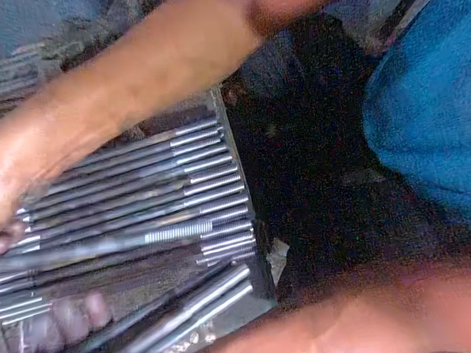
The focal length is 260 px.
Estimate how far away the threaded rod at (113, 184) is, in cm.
30.7
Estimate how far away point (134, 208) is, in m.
0.30
